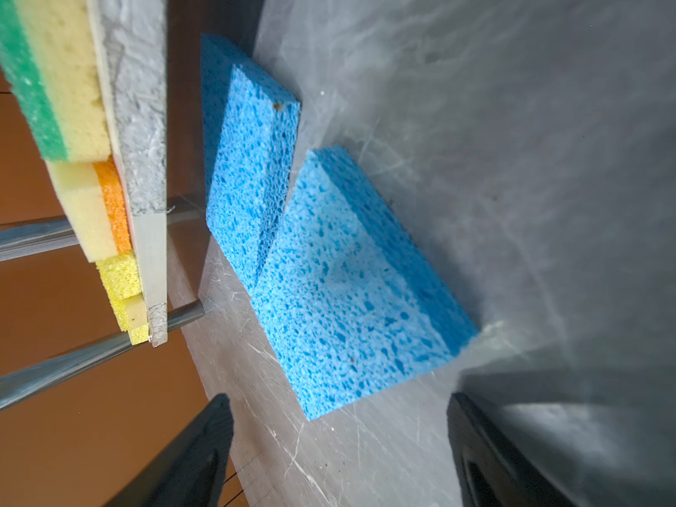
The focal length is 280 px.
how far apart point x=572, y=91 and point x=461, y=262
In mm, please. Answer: 45 millimetres or so.
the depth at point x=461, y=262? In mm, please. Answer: 85 millimetres, roughly.
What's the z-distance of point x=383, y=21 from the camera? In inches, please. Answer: Estimated at 3 inches.
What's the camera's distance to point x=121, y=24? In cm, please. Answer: Roughly 7 centimetres from the viewpoint.
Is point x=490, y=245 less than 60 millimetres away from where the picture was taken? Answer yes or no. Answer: no
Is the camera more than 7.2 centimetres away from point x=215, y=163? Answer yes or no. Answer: yes
